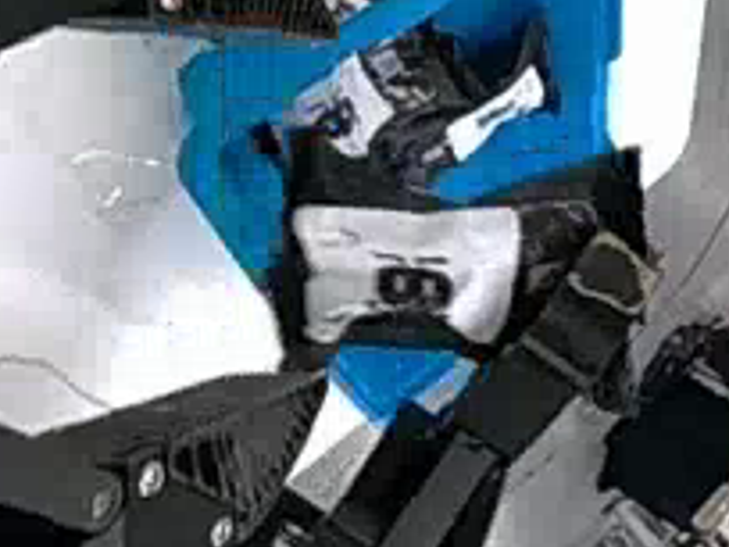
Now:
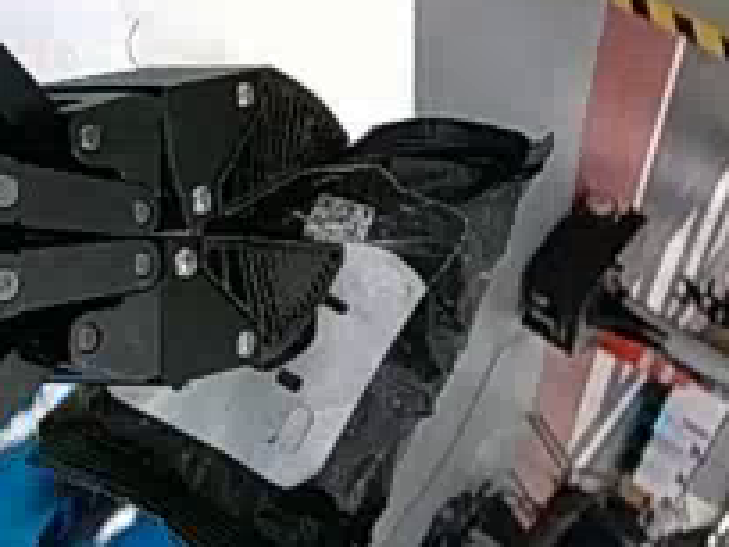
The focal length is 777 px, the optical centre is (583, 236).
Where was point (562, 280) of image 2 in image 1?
out of view
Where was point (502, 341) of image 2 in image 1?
out of view
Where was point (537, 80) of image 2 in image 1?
out of view
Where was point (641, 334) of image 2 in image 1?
out of view
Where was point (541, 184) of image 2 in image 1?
out of view
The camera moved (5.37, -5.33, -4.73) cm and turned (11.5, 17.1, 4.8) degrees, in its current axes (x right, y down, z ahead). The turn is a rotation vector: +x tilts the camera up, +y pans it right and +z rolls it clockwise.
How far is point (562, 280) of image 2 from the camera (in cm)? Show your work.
In image 1: out of view, so can't triangulate
Depth by eye ≈ 335.2 cm
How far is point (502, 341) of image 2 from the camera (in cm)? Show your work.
In image 1: out of view, so can't triangulate
Depth by eye ≈ 369.8 cm
